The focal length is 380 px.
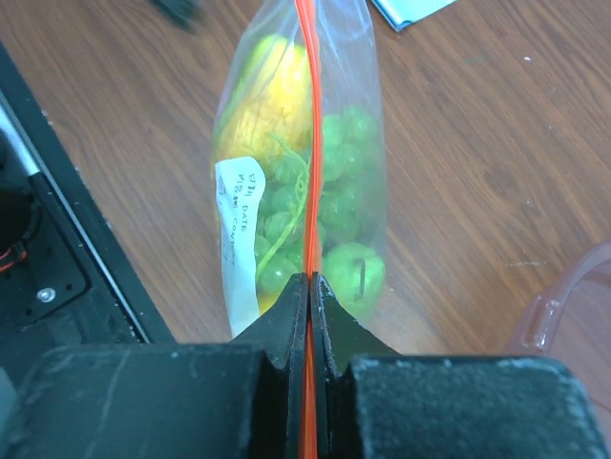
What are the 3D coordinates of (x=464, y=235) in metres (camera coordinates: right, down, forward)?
(0.157, 0.000, 0.389)

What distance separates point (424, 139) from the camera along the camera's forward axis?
0.41 metres

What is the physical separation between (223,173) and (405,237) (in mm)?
237

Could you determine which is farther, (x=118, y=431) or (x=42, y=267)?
(x=42, y=267)

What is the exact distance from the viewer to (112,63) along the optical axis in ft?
1.31

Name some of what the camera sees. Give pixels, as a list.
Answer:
- orange-red zip strip (316, 134)
- fake food (342, 212)

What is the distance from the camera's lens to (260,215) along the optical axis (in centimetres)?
17.9

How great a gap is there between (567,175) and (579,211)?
4.2 cm

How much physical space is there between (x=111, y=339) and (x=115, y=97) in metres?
0.25

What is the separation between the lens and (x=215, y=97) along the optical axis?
0.40 m

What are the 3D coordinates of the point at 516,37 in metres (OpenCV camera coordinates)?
(0.241, -0.233, 0.439)

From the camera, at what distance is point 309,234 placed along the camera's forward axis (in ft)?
0.48

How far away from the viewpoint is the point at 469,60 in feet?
1.41

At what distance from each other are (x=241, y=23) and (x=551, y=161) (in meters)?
0.38

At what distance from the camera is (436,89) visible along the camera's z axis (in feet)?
1.37

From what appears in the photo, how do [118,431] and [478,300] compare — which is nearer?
[118,431]

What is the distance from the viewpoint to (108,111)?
389 mm

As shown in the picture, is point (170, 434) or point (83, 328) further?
point (83, 328)
